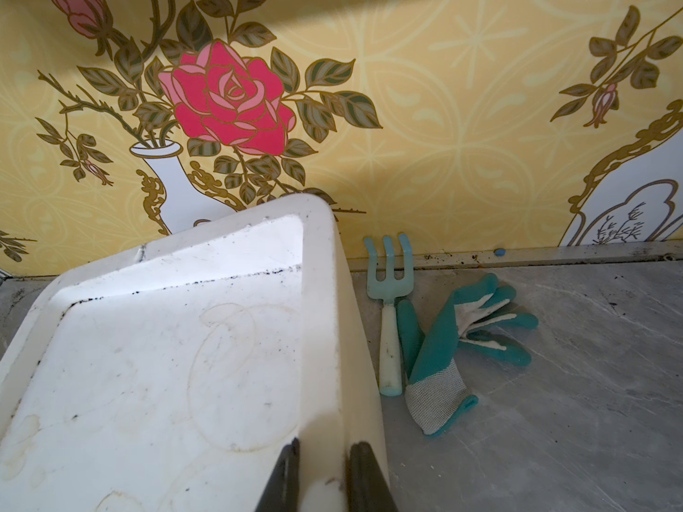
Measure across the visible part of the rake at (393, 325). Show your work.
Real size: about 18.9 cm
Edge pixels: (387, 235), (398, 395)
Apparent size = sqrt((398 - 387)^2 + (395 - 235)^2) = 160 px
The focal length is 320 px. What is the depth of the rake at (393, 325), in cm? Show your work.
Depth = focal length * real size / apparent size = 320 * 18.9 / 160 = 37.8 cm
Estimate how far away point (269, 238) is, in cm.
16.1
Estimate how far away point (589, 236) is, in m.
0.384
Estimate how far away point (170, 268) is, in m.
0.187
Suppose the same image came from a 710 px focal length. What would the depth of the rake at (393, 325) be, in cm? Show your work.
Depth = focal length * real size / apparent size = 710 * 18.9 / 160 = 83.9 cm
